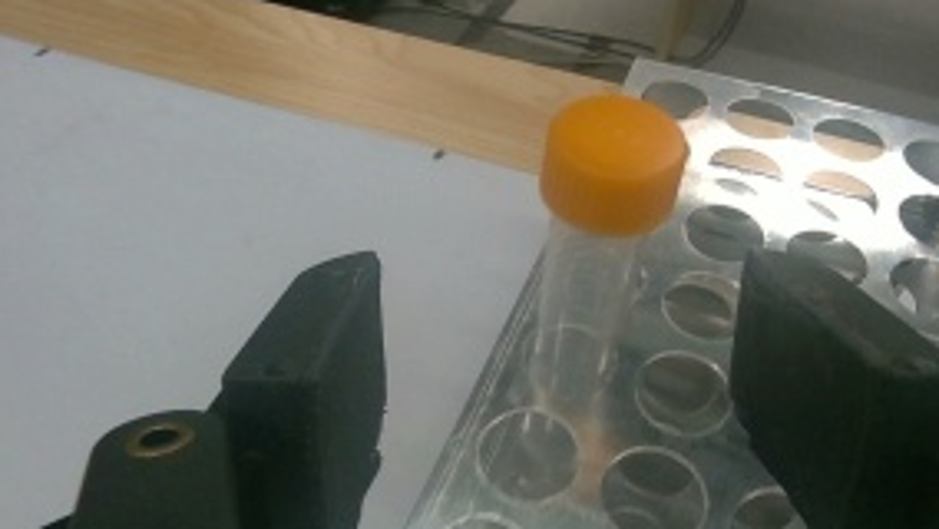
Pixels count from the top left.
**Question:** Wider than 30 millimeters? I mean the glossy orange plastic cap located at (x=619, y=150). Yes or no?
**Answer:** No.

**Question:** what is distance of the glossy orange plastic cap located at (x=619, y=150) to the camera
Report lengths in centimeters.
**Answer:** I'd estimate 10.4 centimeters.

